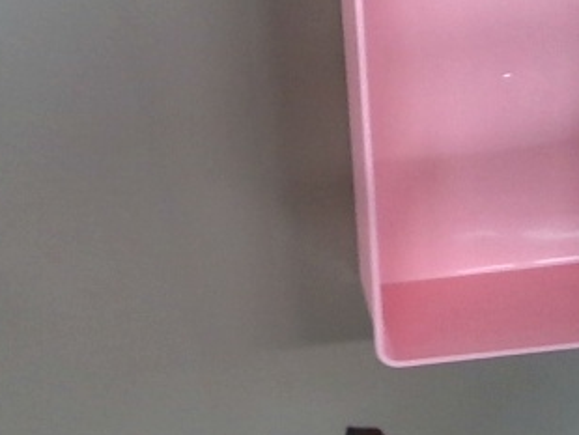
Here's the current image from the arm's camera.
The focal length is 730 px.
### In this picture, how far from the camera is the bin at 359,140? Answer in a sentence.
That's 48.3 centimetres.

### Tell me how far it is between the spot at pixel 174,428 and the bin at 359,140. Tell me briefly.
approx 29.8 centimetres

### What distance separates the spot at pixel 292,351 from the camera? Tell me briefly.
Approximately 59.7 centimetres.

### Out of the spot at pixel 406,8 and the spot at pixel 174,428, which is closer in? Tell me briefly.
The spot at pixel 406,8, it seems.

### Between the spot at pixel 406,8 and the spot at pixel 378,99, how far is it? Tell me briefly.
Roughly 6.6 centimetres in a straight line.

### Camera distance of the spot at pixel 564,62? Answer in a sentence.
It's about 53.9 centimetres away.

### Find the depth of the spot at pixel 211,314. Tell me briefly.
Estimated at 57.8 centimetres.

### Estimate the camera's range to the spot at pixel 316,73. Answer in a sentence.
The spot at pixel 316,73 sits about 52.1 centimetres away.

